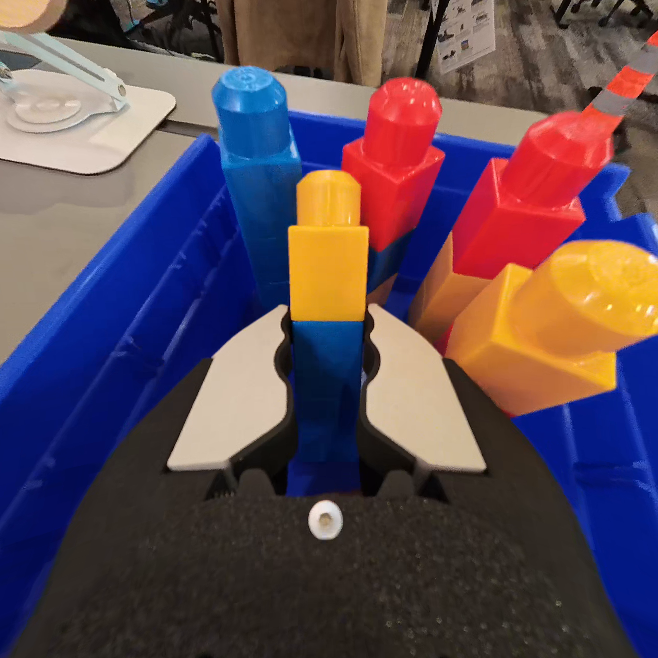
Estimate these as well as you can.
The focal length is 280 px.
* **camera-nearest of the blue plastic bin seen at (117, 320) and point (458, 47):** The blue plastic bin seen at (117, 320).
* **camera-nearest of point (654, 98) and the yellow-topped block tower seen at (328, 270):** The yellow-topped block tower seen at (328, 270).
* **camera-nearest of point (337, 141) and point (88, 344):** Point (88, 344).
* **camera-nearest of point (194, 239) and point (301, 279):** Point (301, 279).
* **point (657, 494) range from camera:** 9.1 cm.
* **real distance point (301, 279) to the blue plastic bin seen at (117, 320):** 7.5 cm.
